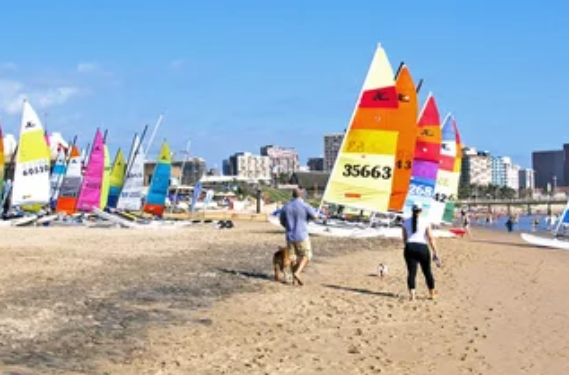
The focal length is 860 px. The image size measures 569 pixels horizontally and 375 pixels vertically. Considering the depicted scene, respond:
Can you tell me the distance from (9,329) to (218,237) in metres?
21.0

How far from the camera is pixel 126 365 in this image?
26.7 feet

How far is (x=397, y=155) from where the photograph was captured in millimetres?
26242

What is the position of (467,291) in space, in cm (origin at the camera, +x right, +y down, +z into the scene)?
(344, 196, 1593)

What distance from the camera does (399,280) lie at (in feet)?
56.3

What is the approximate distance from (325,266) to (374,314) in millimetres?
7874

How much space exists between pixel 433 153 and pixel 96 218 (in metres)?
14.5

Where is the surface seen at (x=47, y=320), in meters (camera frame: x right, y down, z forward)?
(-2.72, 1.53, 10.27)

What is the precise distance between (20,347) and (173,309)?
347cm

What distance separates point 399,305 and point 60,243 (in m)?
13.5

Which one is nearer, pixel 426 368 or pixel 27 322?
pixel 426 368

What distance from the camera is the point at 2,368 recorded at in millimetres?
7637

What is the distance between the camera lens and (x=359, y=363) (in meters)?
8.61

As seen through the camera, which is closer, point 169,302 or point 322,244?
point 169,302

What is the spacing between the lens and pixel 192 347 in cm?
922

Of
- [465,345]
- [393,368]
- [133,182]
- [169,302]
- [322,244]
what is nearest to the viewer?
[393,368]

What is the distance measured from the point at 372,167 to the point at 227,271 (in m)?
7.91

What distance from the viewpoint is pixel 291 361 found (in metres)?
8.57

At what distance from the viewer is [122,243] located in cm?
2542

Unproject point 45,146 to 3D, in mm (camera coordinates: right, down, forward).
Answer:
(-9560, -1686, 35482)

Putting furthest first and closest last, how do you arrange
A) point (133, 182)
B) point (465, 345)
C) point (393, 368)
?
1. point (133, 182)
2. point (465, 345)
3. point (393, 368)

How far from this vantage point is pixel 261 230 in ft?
125

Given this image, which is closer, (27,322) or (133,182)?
(27,322)
